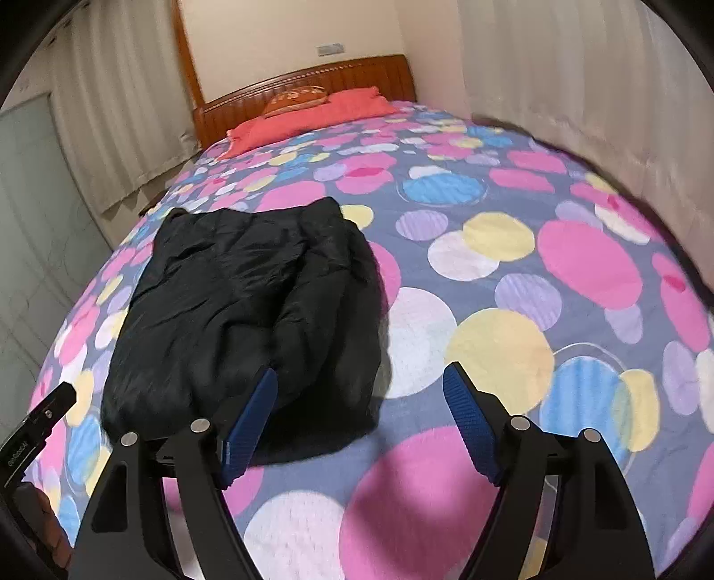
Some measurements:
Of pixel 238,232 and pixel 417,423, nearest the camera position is pixel 417,423.
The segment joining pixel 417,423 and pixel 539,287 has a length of 188 millimeters.
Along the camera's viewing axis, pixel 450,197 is 396 millimeters out.
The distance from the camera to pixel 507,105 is 587 millimeters.
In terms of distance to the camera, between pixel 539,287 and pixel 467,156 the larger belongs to pixel 467,156.
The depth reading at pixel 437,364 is 219 millimeters.
